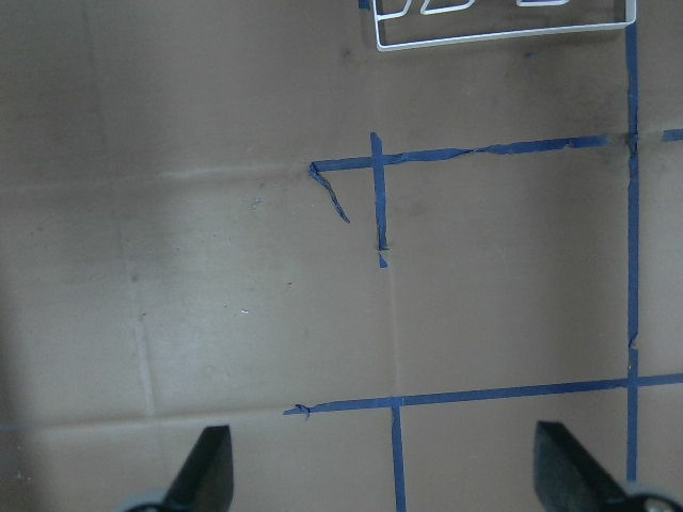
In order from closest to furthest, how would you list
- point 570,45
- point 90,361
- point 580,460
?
point 580,460
point 570,45
point 90,361

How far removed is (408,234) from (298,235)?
0.106 metres

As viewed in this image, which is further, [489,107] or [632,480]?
[632,480]

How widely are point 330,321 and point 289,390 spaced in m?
0.084

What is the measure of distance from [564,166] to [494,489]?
0.336m

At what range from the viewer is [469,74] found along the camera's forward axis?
1.495 feet

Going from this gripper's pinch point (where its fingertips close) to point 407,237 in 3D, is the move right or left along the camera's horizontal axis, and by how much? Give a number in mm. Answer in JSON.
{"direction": "right", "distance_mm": 49}

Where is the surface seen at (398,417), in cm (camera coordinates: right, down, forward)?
(5.6, 16.5, 50.7)

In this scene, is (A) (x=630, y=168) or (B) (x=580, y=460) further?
(A) (x=630, y=168)

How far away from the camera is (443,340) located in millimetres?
494

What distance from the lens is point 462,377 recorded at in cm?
50.0

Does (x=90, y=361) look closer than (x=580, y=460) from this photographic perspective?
No

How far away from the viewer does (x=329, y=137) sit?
1.526ft

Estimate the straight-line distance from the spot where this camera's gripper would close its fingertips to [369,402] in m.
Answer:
0.357

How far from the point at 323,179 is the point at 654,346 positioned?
1.206 feet

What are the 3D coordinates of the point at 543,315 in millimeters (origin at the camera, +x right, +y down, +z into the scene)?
(197, 58, 490)

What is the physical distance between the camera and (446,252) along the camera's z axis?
1.578 feet

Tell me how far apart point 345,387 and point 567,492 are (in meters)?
0.391

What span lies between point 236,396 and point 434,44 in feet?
1.279

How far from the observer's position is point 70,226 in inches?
18.86

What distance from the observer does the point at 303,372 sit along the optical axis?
0.501m

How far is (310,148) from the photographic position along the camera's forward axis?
1.531ft

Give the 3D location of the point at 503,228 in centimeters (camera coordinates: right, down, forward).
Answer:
(15.3, -2.6, 47.7)

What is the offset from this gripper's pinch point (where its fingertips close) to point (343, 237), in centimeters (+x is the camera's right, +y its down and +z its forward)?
(-1.2, -7.6, 31.9)

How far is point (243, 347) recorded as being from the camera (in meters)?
0.497

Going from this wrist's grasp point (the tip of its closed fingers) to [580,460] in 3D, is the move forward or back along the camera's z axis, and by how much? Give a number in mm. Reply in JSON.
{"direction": "back", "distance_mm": 40}

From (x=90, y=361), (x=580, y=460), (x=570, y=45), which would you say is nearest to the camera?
(x=580, y=460)
